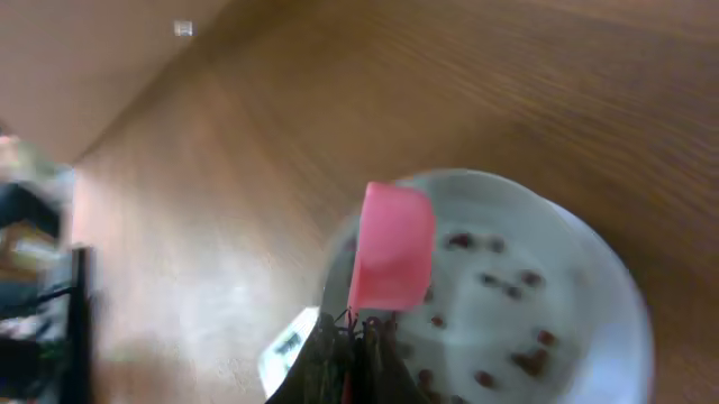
Q: How far into the scene is point (x=35, y=313), counting from the camera (inches)?
A: 18.7
Q: ok so point (x=686, y=218) and point (x=556, y=144), which one is further away from the camera in this shot
A: point (x=556, y=144)
Q: Along the viewing direction, how far away is point (x=442, y=161) (inches)?
A: 11.5
